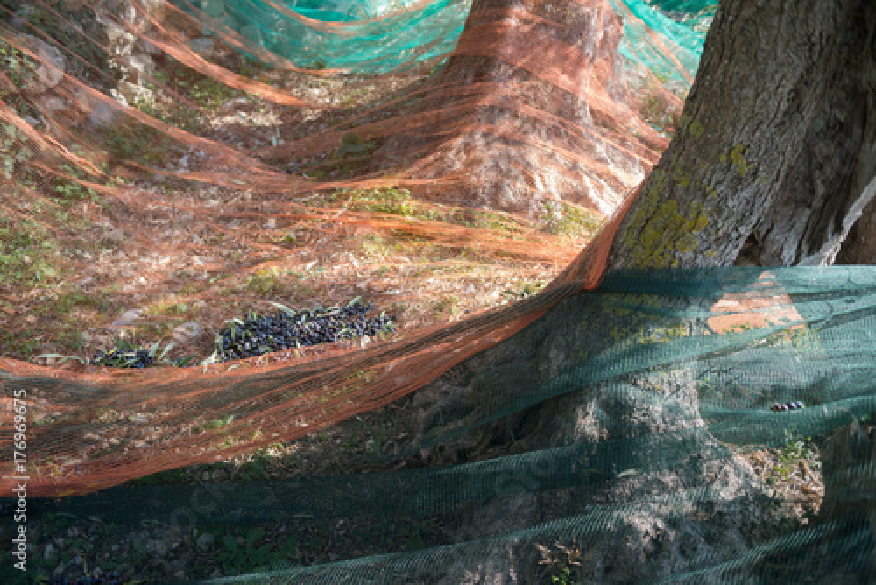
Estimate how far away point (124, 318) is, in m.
3.561
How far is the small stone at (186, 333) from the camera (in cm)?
345.7
